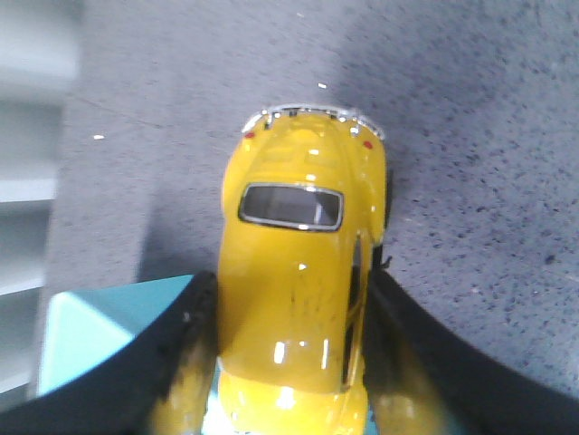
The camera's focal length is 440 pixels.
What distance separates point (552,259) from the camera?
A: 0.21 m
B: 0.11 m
A

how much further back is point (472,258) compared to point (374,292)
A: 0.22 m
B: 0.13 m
B

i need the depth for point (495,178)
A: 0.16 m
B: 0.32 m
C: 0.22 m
C

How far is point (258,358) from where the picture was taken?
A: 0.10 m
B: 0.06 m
A

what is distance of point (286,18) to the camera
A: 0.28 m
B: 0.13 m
A

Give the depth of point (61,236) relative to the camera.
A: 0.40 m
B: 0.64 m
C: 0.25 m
A

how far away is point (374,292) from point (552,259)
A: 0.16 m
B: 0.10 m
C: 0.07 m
A

